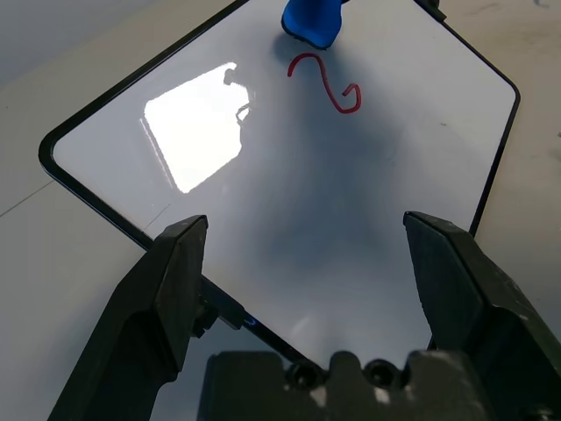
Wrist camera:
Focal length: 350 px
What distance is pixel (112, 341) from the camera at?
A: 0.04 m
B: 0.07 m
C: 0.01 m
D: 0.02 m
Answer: B: 0.07 m
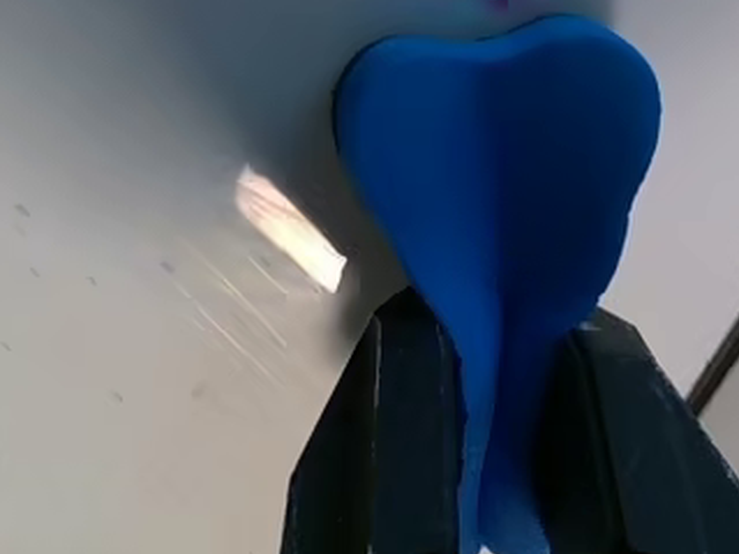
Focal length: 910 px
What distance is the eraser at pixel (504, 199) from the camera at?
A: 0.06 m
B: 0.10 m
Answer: B: 0.10 m
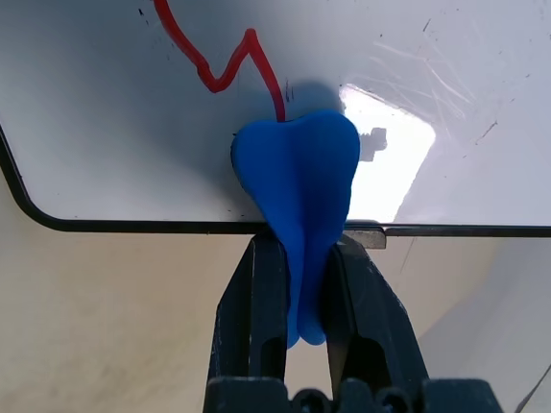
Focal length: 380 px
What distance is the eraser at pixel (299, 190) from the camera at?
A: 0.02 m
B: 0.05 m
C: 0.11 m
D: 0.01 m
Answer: C: 0.11 m
